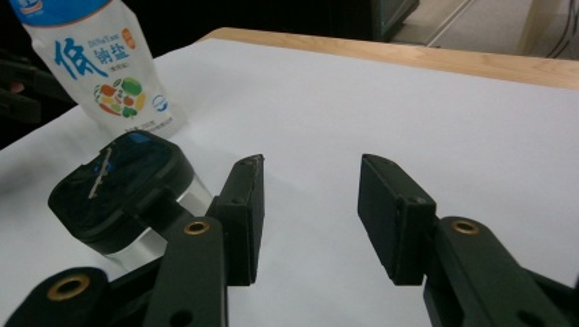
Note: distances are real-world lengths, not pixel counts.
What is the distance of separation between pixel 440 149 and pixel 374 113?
7.4cm

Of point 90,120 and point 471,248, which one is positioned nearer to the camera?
point 471,248

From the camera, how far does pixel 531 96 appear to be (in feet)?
0.843

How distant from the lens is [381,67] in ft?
1.140

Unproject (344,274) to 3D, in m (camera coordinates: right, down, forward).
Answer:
(0.036, 0.072, 0.191)

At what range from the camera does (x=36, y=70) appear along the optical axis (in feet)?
1.055

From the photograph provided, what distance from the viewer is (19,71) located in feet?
1.036

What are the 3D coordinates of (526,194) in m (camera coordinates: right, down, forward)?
(0.158, 0.021, 0.196)

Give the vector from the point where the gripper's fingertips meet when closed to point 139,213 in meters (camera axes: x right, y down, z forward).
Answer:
(-0.083, 0.019, 0.035)

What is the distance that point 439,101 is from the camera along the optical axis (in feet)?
0.923

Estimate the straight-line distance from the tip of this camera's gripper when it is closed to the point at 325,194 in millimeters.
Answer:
130

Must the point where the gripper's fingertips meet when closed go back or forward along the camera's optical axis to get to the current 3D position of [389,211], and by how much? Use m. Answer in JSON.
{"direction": "back", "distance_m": 0.035}

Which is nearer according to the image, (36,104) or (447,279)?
(447,279)

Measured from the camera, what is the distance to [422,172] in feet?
0.755

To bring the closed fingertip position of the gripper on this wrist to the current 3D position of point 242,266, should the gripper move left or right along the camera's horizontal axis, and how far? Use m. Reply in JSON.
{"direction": "left", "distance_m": 0.021}

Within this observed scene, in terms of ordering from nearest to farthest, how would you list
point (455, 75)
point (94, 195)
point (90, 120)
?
point (94, 195)
point (455, 75)
point (90, 120)

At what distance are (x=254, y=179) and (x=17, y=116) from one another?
30.7 cm

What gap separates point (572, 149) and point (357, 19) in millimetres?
1388

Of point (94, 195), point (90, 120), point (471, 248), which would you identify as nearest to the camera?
point (471, 248)

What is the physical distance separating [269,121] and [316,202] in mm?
126

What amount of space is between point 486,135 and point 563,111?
0.063 meters

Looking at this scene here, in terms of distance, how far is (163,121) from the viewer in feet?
1.118

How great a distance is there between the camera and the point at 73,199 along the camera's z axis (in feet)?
0.565

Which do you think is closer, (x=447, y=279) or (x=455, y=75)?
(x=447, y=279)

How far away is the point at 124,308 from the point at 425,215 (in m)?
0.070

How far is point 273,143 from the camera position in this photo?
0.299 m

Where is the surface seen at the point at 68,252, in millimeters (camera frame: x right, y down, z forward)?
(-197, 81, 264)
